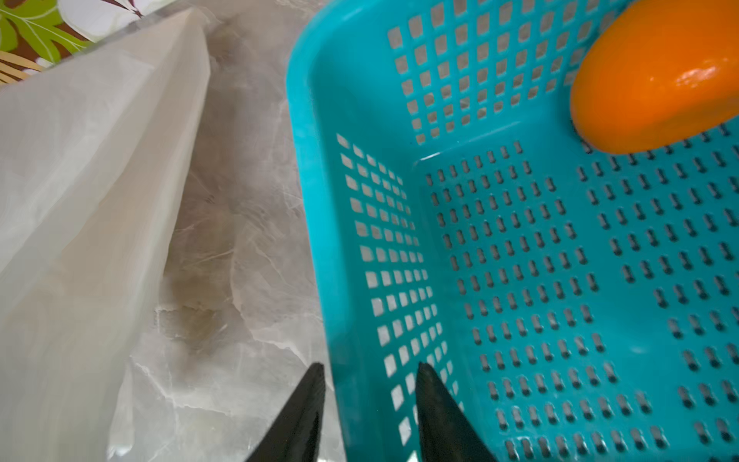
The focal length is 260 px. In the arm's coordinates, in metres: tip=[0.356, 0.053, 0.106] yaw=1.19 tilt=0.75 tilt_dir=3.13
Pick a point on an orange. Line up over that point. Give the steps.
Orange: at (655, 87)
Going straight down, the gripper lands at: (369, 378)
Offset right in the image ≈ 0.123 m
Offset up in the image ≈ 0.114 m
Image right, in the arm's axes = (cos(yaw), sin(yaw)) = (cos(1.19), sin(1.19)) = (0.372, 0.928)
Image up, in the arm's axes = (-sin(yaw), cos(yaw)) = (-0.928, 0.372)
Move = offset right · image right + offset up · image up = 0.123 · (0.372, 0.928) + 0.114 · (-0.928, 0.372) = (-0.060, 0.157) m
Target = tip + move = (0.356, 0.053) + (-0.060, 0.157) = (0.296, 0.210) m
Length of the move = √((-0.060)² + 0.157²) = 0.168 m
Lined up before moving (within 0.02 m)? 0.168 ≥ 0.02, so no
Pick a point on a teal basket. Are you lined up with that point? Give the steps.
Teal basket: at (517, 258)
Going straight down, the gripper lands at: (369, 378)
Offset right in the image ≈ 0.070 m
Offset up in the image ≈ 0.049 m
Image right, in the arm's axes = (cos(yaw), sin(yaw)) = (cos(1.19), sin(1.19)) = (0.372, 0.928)
Image up, in the arm's axes = (-sin(yaw), cos(yaw)) = (-0.928, 0.372)
Move = offset right · image right + offset up · image up = 0.070 · (0.372, 0.928) + 0.049 · (-0.928, 0.372) = (-0.019, 0.083) m
Target = tip + move = (0.356, 0.053) + (-0.019, 0.083) = (0.337, 0.136) m
Length of the move = √((-0.019)² + 0.083²) = 0.085 m
Lined up (within 0.02 m)? 0.085 ≥ 0.02, so no
